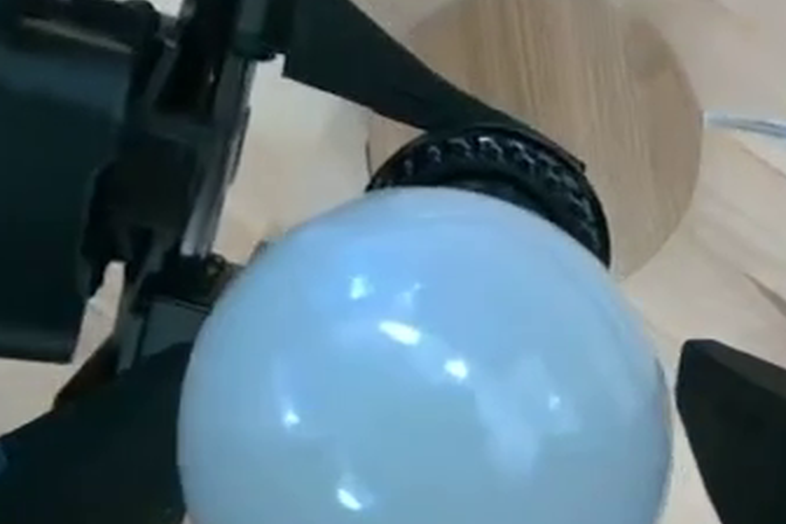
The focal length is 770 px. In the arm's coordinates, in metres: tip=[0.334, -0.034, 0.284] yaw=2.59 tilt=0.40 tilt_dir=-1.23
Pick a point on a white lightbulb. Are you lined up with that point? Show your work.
White lightbulb: pixel (424, 440)
Where the gripper would land: (470, 379)
Error right in the image ≈ 0.001 m
Error up in the image ≈ 0.002 m
Image right, in the arm's axes = (cos(yaw), sin(yaw)) = (cos(2.59), sin(2.59)) = (-0.852, 0.524)
Image up, in the arm's axes = (-sin(yaw), cos(yaw)) = (-0.524, -0.852)
Move = error right · image right + error up · image up = 0.001 · (-0.852, 0.524) + 0.002 · (-0.524, -0.852) = (-0.002, -0.001) m
Goal = tip + move = (0.334, -0.034) + (-0.002, -0.001) = (0.332, -0.035) m
Length of the move = √((-0.002)² + (-0.001)²) = 0.002 m
Lined up (within 0.02 m)? 0.002 < 0.02, so yes
